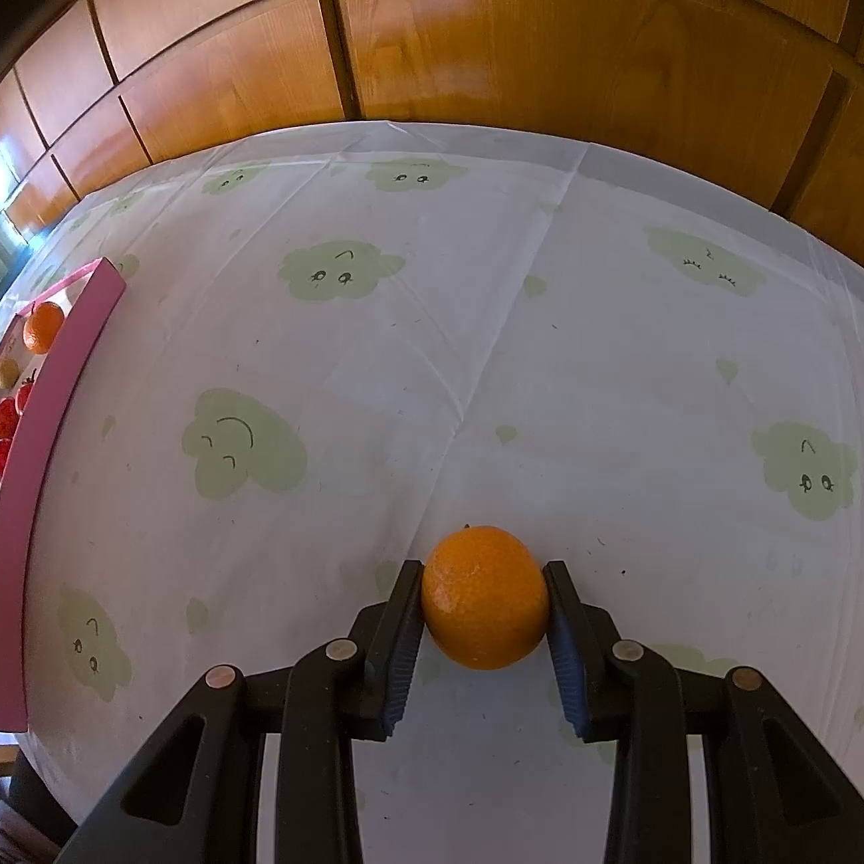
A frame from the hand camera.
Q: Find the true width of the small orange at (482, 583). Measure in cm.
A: 3.2cm
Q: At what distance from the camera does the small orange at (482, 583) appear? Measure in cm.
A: 9.4cm
